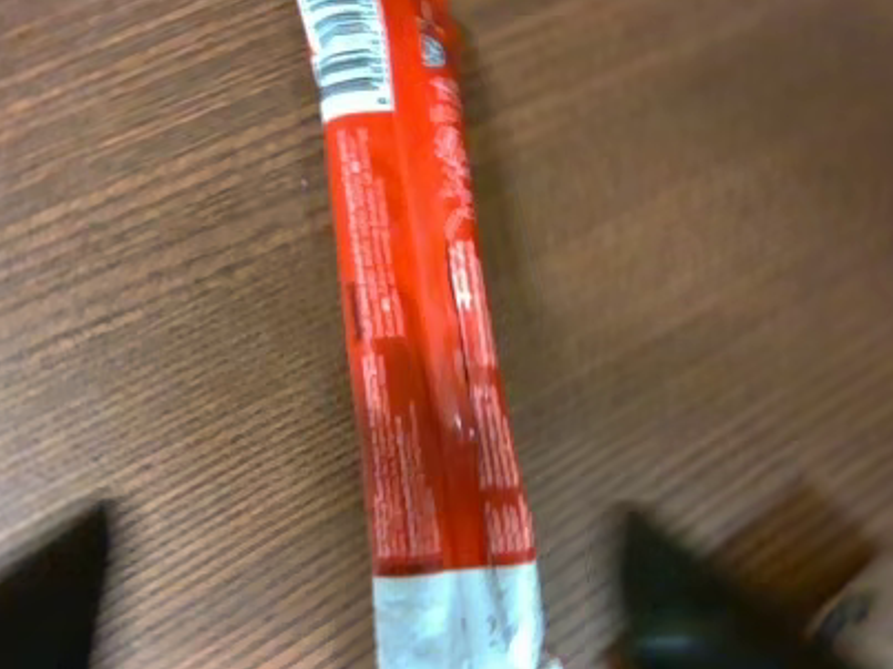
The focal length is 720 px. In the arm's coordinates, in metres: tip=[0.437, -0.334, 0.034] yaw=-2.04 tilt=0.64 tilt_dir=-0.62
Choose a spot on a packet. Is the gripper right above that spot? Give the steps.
Packet: pixel (444, 492)
Spot straight below the gripper: (339, 496)
Offset right in the image ≈ 0.016 m
Offset up in the image ≈ 0.002 m
Image right, in the arm's axes = (cos(yaw), sin(yaw)) = (cos(-2.04), sin(-2.04)) = (-0.452, -0.892)
Image up, in the arm's axes = (-sin(yaw), cos(yaw)) = (0.892, -0.452)
Move = offset right * image right + offset up * image up = 0.016 * (-0.452, -0.892) + 0.002 * (0.892, -0.452) = (-0.005, -0.015) m
Target = tip + move = (0.437, -0.334) + (-0.005, -0.015) = (0.432, -0.349) m
Distance to move = sqrt((-0.005)^2 + (-0.015)^2) = 0.016 m
Lined up (within 0.02 m)? 0.016 < 0.02, so yes
